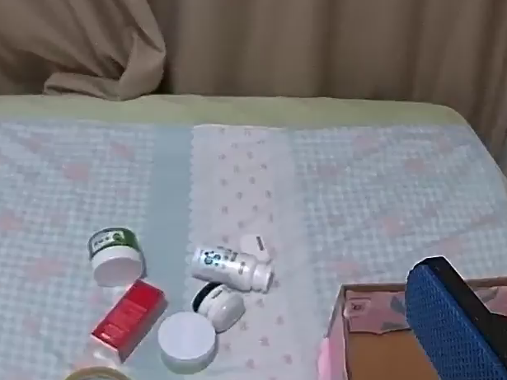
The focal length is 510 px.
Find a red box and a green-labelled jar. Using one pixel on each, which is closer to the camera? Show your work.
Red box: pixel (130, 320), depth ≈ 58.7 cm
Green-labelled jar: pixel (116, 255), depth ≈ 64.9 cm
Compare the depths: 58.7 < 64.9
Closer to the camera: red box
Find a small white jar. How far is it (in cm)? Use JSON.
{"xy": [221, 305], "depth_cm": 61.4}
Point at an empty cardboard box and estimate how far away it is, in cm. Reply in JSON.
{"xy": [392, 373], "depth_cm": 54.4}
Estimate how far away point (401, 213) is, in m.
0.77
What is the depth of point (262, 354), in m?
0.59
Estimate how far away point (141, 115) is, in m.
0.96
